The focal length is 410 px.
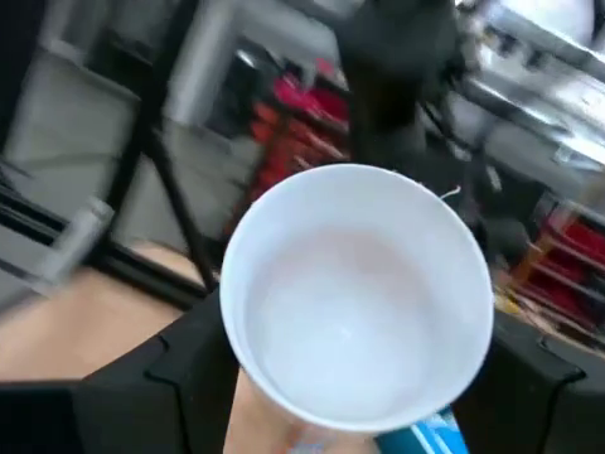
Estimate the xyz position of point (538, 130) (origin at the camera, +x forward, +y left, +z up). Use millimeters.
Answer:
(3680, -2116, 864)

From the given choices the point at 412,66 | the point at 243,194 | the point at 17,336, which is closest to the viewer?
the point at 412,66

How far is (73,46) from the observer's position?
3.955m

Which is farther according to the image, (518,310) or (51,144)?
(51,144)

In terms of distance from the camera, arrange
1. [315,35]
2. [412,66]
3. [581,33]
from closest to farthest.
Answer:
1. [412,66]
2. [581,33]
3. [315,35]

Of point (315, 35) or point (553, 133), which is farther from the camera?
point (315, 35)

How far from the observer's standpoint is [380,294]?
95mm

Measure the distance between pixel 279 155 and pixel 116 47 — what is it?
2757 mm

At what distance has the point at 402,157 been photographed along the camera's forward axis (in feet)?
0.848

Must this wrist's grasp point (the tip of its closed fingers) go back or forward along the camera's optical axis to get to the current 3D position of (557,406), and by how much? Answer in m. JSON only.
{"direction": "back", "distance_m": 0.050}

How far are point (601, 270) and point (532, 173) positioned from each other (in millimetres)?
1027

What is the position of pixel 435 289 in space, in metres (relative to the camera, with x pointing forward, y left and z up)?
(0.089, -0.029, -0.014)

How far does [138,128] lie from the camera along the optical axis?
555 millimetres

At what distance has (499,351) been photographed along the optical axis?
0.239 feet

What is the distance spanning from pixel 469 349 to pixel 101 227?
59.5 centimetres

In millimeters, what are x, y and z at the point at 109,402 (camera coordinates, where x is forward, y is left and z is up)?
(42, 20, -18)

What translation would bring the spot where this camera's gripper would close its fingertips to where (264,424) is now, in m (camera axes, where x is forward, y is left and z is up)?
(0.381, 0.056, -0.219)

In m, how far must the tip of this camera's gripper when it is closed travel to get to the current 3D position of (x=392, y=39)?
0.165

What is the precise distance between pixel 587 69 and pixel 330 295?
4.318 meters

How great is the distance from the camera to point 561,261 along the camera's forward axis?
3.657 metres

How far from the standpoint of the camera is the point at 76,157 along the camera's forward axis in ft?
10.000

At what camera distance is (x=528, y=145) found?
3715mm

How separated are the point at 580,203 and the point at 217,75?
3.796m

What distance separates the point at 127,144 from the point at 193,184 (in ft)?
9.774

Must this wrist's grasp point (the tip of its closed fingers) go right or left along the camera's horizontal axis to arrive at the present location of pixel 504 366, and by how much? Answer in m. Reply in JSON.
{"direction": "right", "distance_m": 0.026}

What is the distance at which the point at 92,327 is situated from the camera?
0.507 metres
